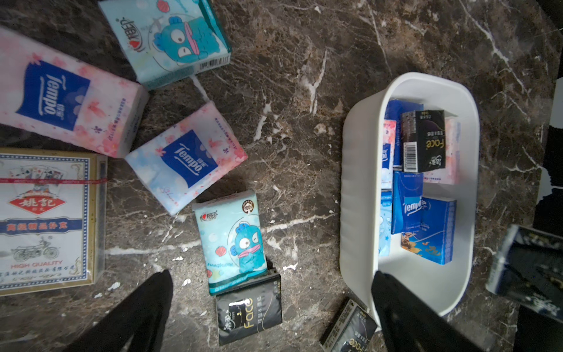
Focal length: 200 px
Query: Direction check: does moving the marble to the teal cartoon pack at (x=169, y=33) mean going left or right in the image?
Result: Left
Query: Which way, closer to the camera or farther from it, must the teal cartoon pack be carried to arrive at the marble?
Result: Farther
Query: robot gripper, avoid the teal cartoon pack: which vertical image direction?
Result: Down
